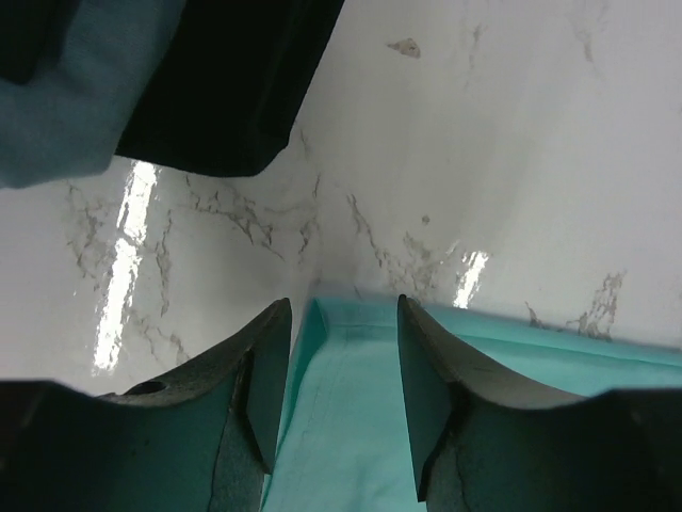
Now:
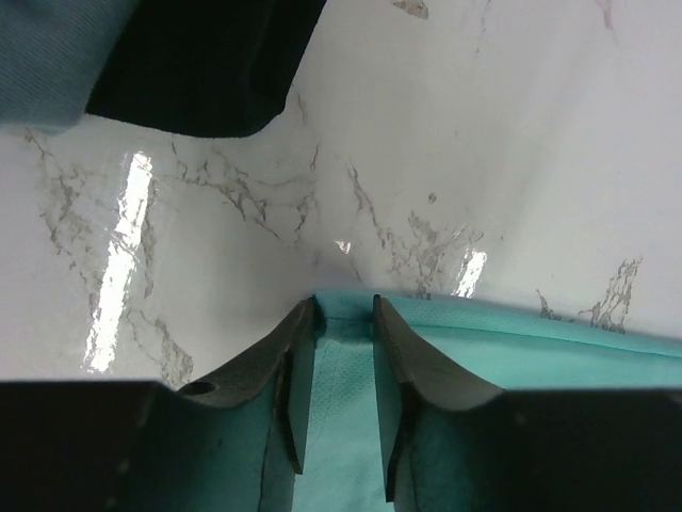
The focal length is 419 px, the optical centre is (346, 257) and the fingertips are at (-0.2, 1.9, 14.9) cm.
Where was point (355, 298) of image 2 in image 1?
[357, 306]
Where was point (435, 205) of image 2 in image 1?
[428, 226]
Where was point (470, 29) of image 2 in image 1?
[459, 65]
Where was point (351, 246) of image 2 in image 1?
[350, 266]
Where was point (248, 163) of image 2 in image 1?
[256, 192]
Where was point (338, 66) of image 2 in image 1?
[337, 104]
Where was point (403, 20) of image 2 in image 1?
[397, 60]
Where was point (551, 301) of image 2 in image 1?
[539, 312]
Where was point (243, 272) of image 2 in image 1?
[250, 290]
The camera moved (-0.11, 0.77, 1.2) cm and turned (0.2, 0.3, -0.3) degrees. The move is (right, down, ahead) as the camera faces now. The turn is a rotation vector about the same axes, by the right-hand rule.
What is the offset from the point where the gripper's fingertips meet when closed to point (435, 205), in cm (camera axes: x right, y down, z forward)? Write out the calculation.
Same point in image 1: (428, 226)
Lens distortion: small
Without the rotation = (428, 226) rotated by (-0.2, -0.3, 0.3) degrees = (426, 228)
Shift in y = 228 - 205 = 23 px
Pixels from centre = 228 - 257 = -29 px
Depth = (focal length · move down - pixels from centre · move ahead) / shift = (419 · 0.77 - (-29) · 1.2) / 23 = (322.63 - (-34.8)) / 23 = 357.43 / 23 = 15.5 cm
Right of the camera = (x - centre x) · depth / focal length = (435 - 346) · 15.5 / 419 = 3.3 cm
Down from the camera = (y - centre y) · depth / focal length = (205 - 257) · 15.5 / 419 = -1.9 cm
Offset = (right, down, depth) - fingertips = (3.3, -1.9, 15.5) - (-0.2, 1.9, 14.9) = (3.5, -3.8, 0.6) cm
Would closing now pinch that exact spot? no
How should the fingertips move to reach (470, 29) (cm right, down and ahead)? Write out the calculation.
Same point in image 1: (459, 65)
Lens distortion: small
Without the rotation = (459, 65) rotated by (-0.2, -0.3, 0.3) degrees = (457, 68)
Shift in y = 68 - 29 = 39 px
Pixels from centre = 68 - 257 = -189 px
Depth = (focal length · move down - pixels from centre · move ahead) / shift = (419 · 0.77 - (-189) · 1.2) / 39 = (322.63 - (-226.8)) / 39 = 549.43 / 39 = 14.1 cm
Right of the camera = (x - centre x) · depth / focal length = (470 - 346) · 14.1 / 419 = 4.2 cm
Down from the camera = (y - centre y) · depth / focal length = (29 - 257) · 14.1 / 419 = -7.7 cm
Offset = (right, down, depth) - fingertips = (4.2, -7.7, 14.1) - (-0.2, 1.9, 14.9) = (4.4, -9.6, -0.8) cm
Would closing now pinch that exact spot? no
